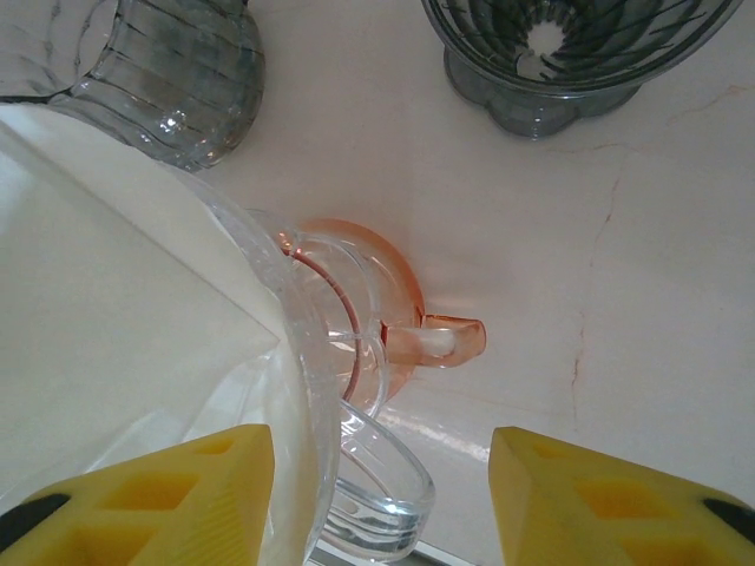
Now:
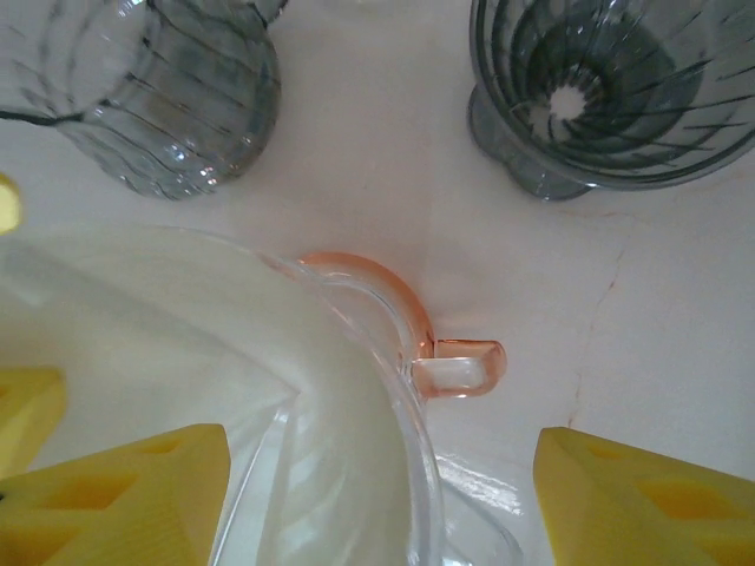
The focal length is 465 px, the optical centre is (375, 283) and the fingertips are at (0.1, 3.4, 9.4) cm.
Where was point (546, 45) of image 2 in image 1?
out of view
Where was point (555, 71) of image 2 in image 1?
[527, 7]
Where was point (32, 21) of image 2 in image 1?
[34, 20]
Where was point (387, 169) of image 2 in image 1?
[372, 128]
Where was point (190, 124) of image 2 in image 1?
[177, 97]
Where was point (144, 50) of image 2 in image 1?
[118, 23]
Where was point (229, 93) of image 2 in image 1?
[211, 66]
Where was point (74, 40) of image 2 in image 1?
[78, 39]
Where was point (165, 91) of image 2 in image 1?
[146, 63]
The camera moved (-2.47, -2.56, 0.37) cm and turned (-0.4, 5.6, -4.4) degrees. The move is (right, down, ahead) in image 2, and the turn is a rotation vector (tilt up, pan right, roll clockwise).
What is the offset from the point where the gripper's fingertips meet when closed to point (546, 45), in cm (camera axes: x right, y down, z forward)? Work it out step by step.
Match in image 1: out of view, so can't triangulate
Depth: about 19.8 cm
Right of the camera = (x - centre x) * depth / focal length = (546 - 375) * 19.8 / 465 = 7.3 cm
Down from the camera = (y - centre y) * depth / focal length = (45 - 283) * 19.8 / 465 = -10.1 cm
Offset = (right, down, depth) - fingertips = (7.3, -10.1, 19.8) - (0.1, 3.4, 9.4) = (7.2, -13.5, 10.4) cm
If I closed now, would that point be between the fingertips? no
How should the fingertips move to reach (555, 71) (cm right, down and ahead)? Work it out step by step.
Match in image 1: (527, 7)
Lens distortion: small
Without the rotation = (527, 7) rotated by (0.4, -5.6, 4.4) degrees = (499, 21)
Shift in x = 499 - 555 = -56 px
Pixels from centre = 499 - 375 = 124 px
Depth = (focal length * move right - pixels from centre * move ahead) / shift = (465 * (-2.47) - 124 * 0.37) / (-56) = (-1148.55 - 45.88) / (-56) = -1194.43 / (-56) = 21.3 cm
Right of the camera: about 8.4 cm
Down from the camera: about -9.9 cm
Offset = (right, down, depth) - fingertips = (8.4, -9.9, 21.3) - (0.1, 3.4, 9.4) = (8.3, -13.3, 11.9) cm
If I closed now, would that point be between the fingertips? no
